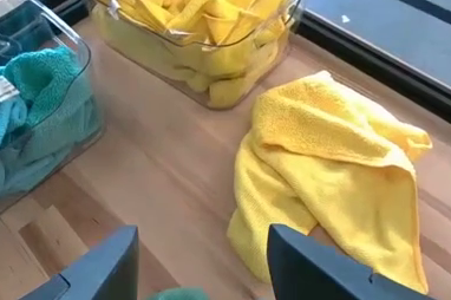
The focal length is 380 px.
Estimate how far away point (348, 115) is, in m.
0.383
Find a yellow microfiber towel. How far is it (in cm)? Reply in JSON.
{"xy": [328, 151], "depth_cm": 37.1}
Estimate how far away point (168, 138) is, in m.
0.428
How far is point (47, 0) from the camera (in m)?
0.550
